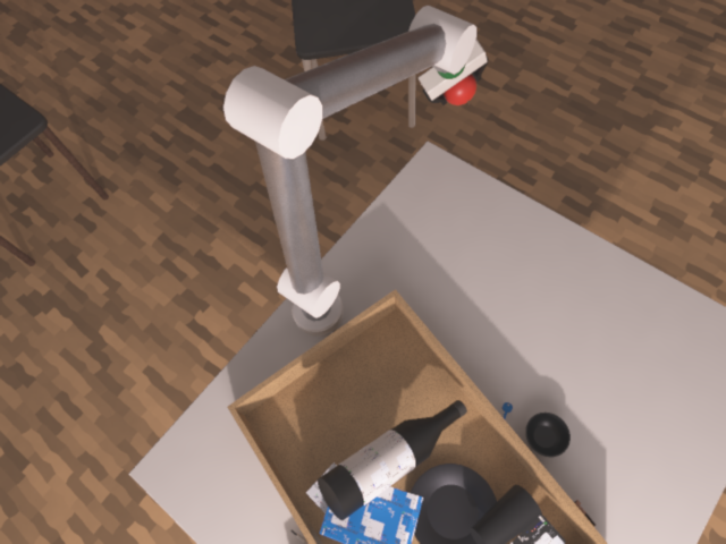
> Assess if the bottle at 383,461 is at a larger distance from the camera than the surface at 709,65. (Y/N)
N
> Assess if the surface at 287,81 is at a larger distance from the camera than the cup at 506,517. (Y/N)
N
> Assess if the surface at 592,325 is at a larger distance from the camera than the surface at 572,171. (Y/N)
N
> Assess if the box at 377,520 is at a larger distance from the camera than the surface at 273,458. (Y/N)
N
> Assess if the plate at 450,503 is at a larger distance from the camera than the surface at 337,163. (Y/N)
N
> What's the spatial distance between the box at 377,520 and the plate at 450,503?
0.169 m
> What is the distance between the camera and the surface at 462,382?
1.049 m
